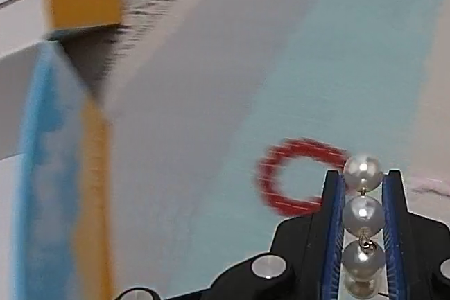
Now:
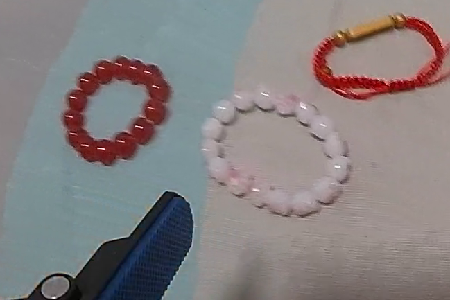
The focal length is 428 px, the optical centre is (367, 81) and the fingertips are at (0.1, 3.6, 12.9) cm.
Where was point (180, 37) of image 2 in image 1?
[354, 127]
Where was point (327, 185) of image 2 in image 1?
out of view
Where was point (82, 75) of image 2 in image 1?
[270, 147]
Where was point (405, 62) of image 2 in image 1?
out of view
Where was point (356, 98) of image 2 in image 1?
out of view
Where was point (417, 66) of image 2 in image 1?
out of view
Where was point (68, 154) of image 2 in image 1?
[262, 208]
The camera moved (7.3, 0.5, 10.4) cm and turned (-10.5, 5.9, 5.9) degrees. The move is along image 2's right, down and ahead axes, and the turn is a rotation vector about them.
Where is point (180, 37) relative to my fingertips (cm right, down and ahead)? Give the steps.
Match in image 1: (354, 127)
Lens distortion: too large to triangulate
Depth ≈ 25.1 cm
Right of the camera ≈ -11.8 cm
Down from the camera ≈ -2.8 cm
From the fingertips = (right, down, depth) − fingertips = (-11.8, -2.8, 25.1) − (0.1, 3.6, 12.9) = (-11.9, -6.4, 12.2) cm
Is that point where the fingertips would close? no
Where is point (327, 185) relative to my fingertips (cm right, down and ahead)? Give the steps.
Match in image 1: out of view, so can't triangulate
Depth ≈ 19.2 cm
Right of the camera = (x − centre x) × depth / focal length = (327 − 367) × 19.2 / 428 = -1.8 cm
Down from the camera = (y − centre y) × depth / focal length = (185 − 81) × 19.2 / 428 = 4.7 cm
From the fingertips = (right, down, depth) − fingertips = (-1.8, 4.7, 19.2) − (0.1, 3.6, 12.9) = (-1.9, 1.1, 6.3) cm
Is that point where the fingertips would close? no
